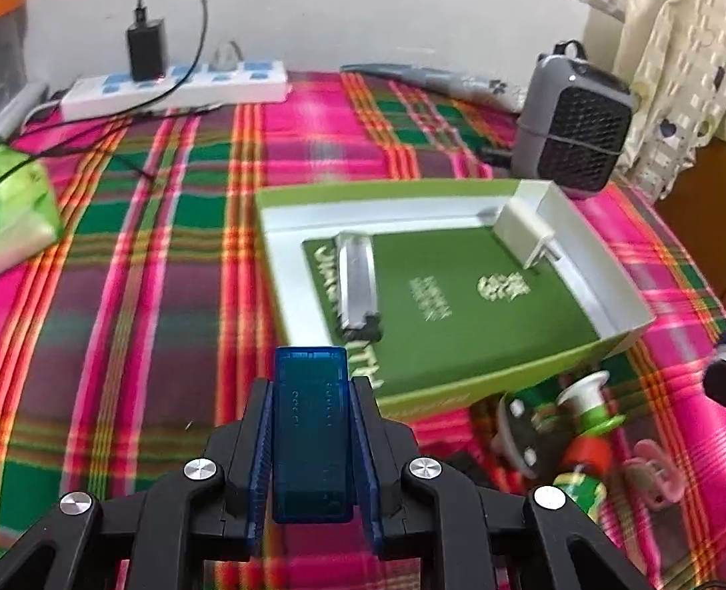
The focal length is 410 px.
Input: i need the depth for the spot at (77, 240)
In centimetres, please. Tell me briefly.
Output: The distance from the camera to the spot at (77, 240) is 22.9 cm.
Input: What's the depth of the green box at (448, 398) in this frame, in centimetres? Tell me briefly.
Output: The green box at (448, 398) sits 18.2 cm from the camera.
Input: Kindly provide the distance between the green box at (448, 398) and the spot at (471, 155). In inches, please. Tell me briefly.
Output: As the crow flies, the green box at (448, 398) to the spot at (471, 155) is 11.3 in.
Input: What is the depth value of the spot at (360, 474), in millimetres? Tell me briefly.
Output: The camera is separated from the spot at (360, 474) by 88 mm.
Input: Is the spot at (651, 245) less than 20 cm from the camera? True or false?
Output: false
